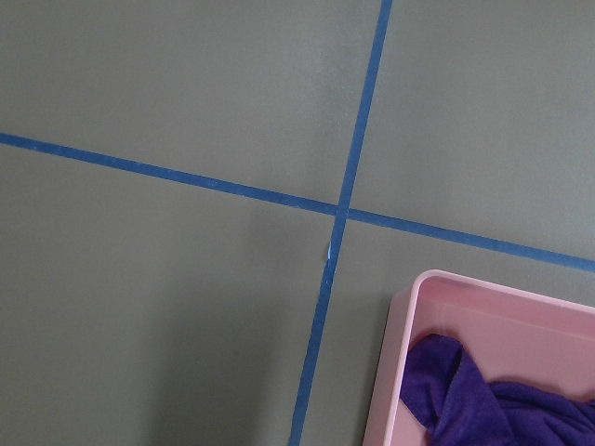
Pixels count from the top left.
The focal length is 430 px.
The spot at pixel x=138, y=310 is 0 millimetres above the table.
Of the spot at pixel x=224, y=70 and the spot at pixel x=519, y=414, the spot at pixel x=224, y=70 is lower.
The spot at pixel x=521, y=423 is 25 millimetres above the table.
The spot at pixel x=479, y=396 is 24 millimetres above the table.
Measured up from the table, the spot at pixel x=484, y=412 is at 25 millimetres.
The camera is 376 millimetres above the table.
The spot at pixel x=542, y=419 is 28 millimetres above the table.
